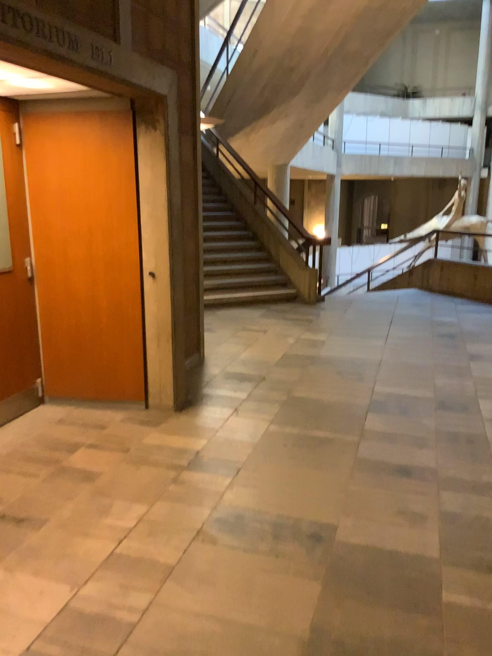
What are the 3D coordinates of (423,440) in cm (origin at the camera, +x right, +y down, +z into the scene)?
(113, 76, 349)

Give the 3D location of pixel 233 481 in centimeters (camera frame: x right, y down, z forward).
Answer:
(-6, 88, 300)

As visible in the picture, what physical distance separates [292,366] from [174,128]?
2.34m

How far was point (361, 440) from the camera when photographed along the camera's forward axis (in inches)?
138

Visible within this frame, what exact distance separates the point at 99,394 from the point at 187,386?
0.62 metres

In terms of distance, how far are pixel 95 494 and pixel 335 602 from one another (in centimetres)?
137

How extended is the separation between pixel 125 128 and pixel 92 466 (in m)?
2.11

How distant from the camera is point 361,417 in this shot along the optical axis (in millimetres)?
3869

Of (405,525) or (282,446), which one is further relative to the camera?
(282,446)

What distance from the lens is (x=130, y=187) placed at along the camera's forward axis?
3.60 metres

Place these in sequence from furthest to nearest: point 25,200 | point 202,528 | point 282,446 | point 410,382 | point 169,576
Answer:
point 410,382 > point 25,200 > point 282,446 > point 202,528 > point 169,576

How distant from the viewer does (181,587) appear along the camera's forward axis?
7.17 feet

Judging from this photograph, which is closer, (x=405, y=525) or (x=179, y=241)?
(x=405, y=525)

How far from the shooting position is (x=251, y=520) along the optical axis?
2645 millimetres

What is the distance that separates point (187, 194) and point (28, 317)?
1.40 m

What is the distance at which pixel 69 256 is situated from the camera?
374cm

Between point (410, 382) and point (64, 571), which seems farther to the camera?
point (410, 382)

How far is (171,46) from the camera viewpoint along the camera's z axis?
4086 mm

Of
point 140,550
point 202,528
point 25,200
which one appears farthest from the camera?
point 25,200

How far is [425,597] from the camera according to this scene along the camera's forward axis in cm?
213

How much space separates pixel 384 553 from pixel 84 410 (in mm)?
2385

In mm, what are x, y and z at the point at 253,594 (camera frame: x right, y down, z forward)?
(34, 1066, 2141)

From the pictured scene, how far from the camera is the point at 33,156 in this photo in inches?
142
